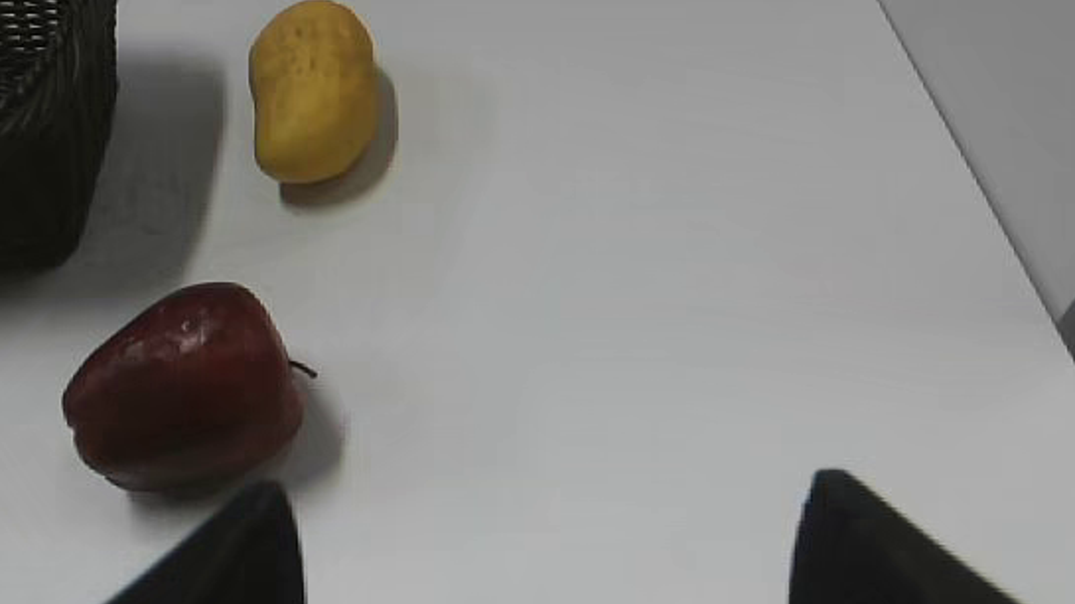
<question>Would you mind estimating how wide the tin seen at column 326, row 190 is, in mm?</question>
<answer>I can't answer that: there isn't a tin in the photo.</answer>
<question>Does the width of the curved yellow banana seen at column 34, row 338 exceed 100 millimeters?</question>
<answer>No curved yellow banana in view, so I can't say.</answer>
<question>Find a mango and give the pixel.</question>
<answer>column 314, row 91</answer>
